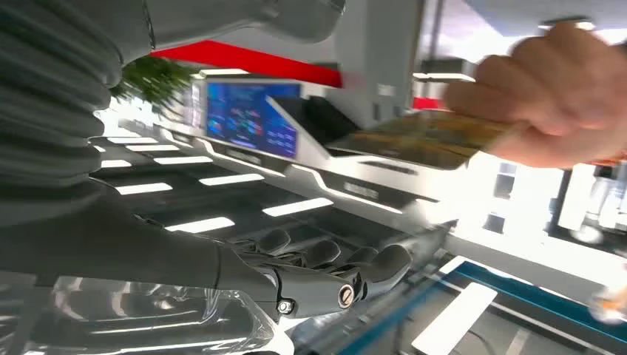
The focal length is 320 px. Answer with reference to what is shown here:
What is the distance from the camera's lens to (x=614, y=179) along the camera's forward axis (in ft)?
4.554

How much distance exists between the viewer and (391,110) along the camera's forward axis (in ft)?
3.088

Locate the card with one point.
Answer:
[422, 141]

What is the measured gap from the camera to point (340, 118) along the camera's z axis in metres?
0.884

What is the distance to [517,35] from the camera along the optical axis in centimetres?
343.3
